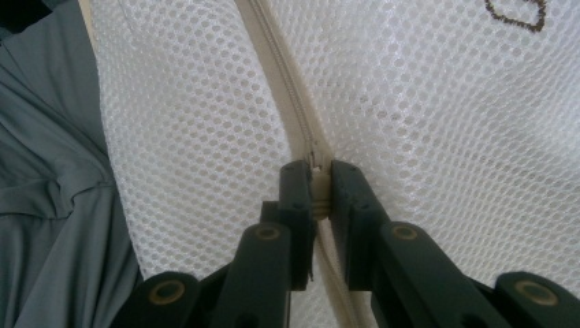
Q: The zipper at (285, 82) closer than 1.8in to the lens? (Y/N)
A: N.
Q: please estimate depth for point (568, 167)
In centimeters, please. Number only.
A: 11.4
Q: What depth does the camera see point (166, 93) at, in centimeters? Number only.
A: 10.1
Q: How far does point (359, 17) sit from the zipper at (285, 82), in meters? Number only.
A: 0.032
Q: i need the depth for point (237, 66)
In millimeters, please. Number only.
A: 98
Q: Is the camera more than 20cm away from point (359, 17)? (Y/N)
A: N.
